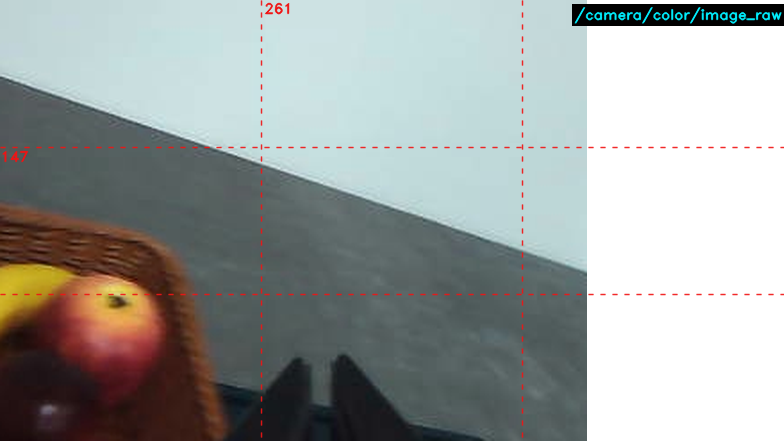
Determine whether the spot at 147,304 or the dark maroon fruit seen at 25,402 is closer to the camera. That's the dark maroon fruit seen at 25,402.
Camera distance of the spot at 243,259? That's 72.1 centimetres.
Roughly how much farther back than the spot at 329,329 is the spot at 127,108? Close to 13.0 centimetres.
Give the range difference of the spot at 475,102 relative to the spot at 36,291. The spot at 475,102 is 42.7 centimetres farther back.
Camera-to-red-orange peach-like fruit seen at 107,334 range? Somewhere near 44.1 centimetres.
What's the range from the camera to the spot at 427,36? The depth is 84.3 centimetres.
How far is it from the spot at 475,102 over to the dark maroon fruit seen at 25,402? They're about 64.7 centimetres apart.
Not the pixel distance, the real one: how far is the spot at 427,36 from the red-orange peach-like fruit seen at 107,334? Best guess: 53.3 centimetres.
